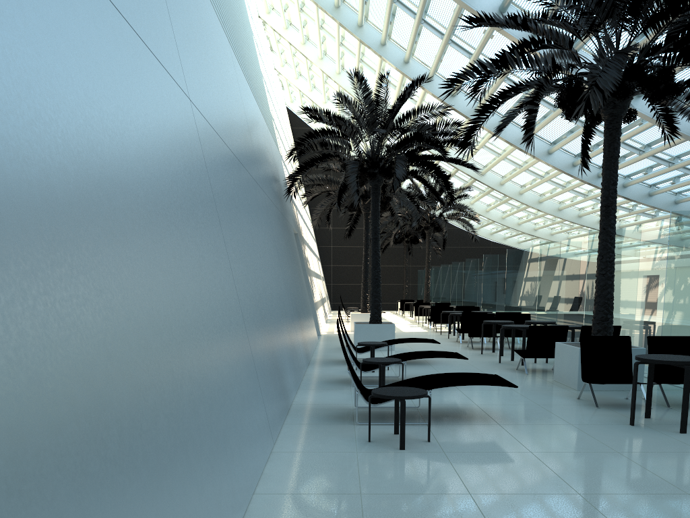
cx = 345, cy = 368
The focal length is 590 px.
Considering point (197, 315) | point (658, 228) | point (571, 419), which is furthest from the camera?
point (658, 228)

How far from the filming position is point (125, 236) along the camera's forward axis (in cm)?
286

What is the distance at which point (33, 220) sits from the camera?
1991 millimetres

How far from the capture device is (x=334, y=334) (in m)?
19.2

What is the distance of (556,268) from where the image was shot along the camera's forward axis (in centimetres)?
1422

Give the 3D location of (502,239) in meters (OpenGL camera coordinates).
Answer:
(10.28, 8.40, -38.39)

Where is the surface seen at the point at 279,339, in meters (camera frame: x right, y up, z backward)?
(-0.89, 0.39, -8.03)

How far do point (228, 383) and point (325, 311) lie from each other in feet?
75.0

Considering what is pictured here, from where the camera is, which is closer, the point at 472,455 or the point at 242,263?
the point at 472,455

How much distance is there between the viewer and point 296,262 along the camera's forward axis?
1469 cm

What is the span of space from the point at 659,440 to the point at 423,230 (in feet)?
76.9

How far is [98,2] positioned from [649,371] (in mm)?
6492

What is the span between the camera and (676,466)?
510cm

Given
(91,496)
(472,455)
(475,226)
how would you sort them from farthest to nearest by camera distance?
(475,226)
(472,455)
(91,496)

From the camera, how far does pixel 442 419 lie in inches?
271

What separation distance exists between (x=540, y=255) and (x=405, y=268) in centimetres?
2211

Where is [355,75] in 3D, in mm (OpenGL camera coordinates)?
(251, 7011, -14092)

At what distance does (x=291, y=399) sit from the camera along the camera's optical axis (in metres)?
7.84

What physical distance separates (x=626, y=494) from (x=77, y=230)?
4.07m

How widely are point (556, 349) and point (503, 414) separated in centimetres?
308

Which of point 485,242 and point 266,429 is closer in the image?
point 266,429

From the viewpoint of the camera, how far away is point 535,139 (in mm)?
20035
